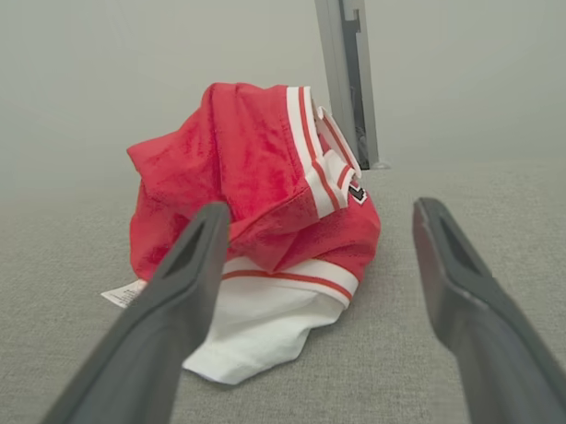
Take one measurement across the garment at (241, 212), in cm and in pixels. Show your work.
Real span ≈ 14.7 cm
Endpoints: (188, 118), (310, 332)
Apparent span = √((310 - 188)² + (332 - 118)²) = 246 px
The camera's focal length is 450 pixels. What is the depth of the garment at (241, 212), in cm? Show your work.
Distance = focal length · real span / apparent span = 450 · 14.7 / 246 = 26.9 cm
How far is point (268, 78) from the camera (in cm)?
73.8
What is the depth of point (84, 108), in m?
0.818
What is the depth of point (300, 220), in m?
0.229
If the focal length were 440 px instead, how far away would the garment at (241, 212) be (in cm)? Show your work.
Distance = focal length · real span / apparent span = 440 · 14.7 / 246 = 26.3 cm
